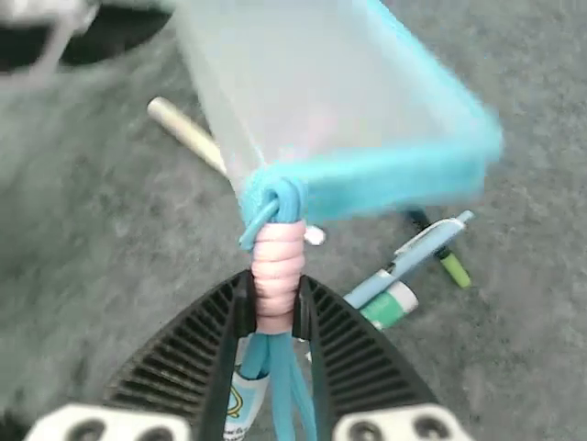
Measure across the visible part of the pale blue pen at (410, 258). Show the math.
Real size: about 1.6 cm
Edge pixels: (401, 247), (416, 266)
Apparent size = sqrt((416 - 401)^2 + (266 - 247)^2) = 24 px
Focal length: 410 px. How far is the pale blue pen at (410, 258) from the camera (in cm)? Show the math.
Distance from the camera = focal length * real size / apparent size = 410 * 1.6 / 24 = 27.3 cm
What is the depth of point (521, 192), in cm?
31.3
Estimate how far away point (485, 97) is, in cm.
31.7
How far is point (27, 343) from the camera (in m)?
0.256
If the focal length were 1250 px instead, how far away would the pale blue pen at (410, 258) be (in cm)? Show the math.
Distance from the camera = focal length * real size / apparent size = 1250 * 1.6 / 24 = 83.3 cm
